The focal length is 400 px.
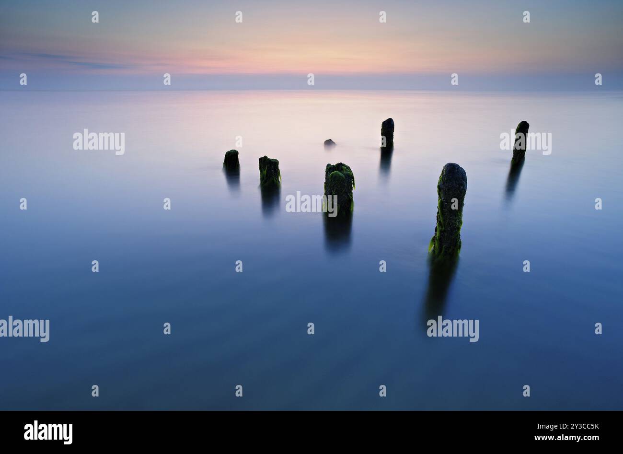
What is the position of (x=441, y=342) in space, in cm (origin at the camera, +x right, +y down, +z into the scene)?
(322, 287, 1000)

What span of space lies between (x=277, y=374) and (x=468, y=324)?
17.5ft

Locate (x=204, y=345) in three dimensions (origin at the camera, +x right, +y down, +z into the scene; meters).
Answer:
(-2.54, 2.81, 9.52)

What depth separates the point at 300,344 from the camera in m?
9.72

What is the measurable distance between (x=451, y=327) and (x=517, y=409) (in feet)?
9.74

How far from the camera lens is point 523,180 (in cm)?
2700

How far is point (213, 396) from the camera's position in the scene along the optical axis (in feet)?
26.7

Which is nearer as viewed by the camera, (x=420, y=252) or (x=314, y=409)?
(x=314, y=409)

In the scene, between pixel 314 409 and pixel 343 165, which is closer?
pixel 314 409

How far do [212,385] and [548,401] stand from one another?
6.89 metres

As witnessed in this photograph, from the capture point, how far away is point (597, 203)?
72.0ft

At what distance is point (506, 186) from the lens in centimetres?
2561

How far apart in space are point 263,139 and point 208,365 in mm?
37658

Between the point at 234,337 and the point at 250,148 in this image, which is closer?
the point at 234,337

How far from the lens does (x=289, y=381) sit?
8.56 m

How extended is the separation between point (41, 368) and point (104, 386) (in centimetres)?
184

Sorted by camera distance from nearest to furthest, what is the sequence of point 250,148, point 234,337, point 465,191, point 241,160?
point 234,337
point 465,191
point 241,160
point 250,148

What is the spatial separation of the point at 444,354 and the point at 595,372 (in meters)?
3.24

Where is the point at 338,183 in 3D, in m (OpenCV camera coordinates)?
(1.18, -1.88, 17.52)

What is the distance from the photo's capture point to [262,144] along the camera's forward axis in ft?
133

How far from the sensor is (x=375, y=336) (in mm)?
10078

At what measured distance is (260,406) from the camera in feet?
26.1

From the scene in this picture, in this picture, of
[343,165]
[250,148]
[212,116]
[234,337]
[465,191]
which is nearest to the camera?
[234,337]
